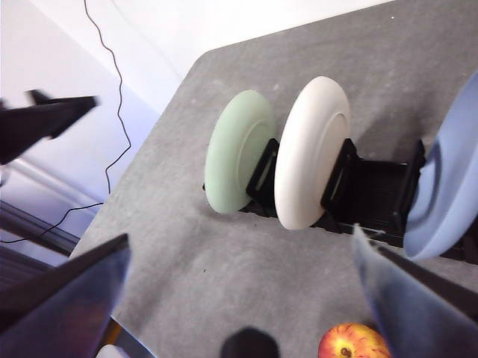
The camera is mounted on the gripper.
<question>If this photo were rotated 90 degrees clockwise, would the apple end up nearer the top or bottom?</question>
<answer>Bottom</answer>
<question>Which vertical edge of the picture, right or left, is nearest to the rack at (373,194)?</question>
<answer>Right</answer>
